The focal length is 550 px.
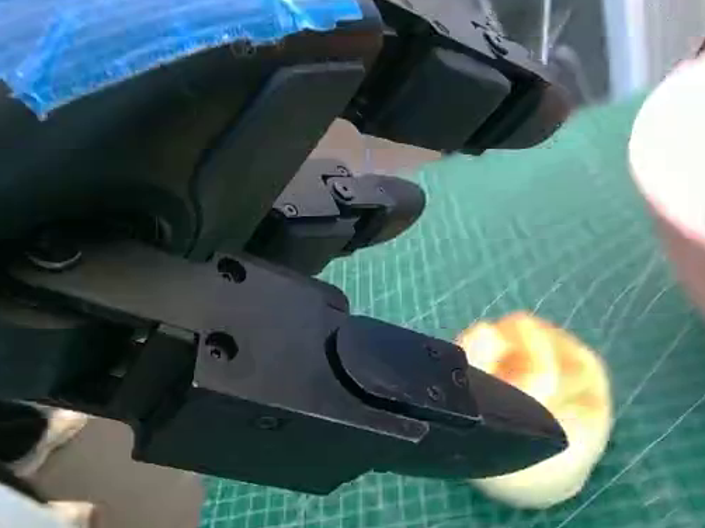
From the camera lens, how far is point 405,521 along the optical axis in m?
0.245

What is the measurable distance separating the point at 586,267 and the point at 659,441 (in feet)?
0.395

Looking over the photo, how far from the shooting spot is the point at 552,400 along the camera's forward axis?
8.56 inches

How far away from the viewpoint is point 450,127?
0.384ft

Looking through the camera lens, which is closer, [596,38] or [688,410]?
[688,410]

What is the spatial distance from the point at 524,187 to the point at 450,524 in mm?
259

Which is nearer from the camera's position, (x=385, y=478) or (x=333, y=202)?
(x=333, y=202)

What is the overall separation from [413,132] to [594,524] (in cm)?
18.8

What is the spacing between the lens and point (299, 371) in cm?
7.3

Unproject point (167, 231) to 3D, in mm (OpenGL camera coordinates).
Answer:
(-24, 4, -71)

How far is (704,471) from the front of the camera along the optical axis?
217mm

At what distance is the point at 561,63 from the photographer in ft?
4.078

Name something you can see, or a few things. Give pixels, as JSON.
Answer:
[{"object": "bun", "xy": [537, 393]}]

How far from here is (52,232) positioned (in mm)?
61

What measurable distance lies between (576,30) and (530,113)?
4.146ft

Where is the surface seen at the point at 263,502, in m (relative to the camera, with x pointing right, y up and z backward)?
(-0.046, -0.123, -0.278)

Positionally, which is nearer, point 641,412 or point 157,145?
point 157,145

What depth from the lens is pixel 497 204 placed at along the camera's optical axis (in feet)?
1.334
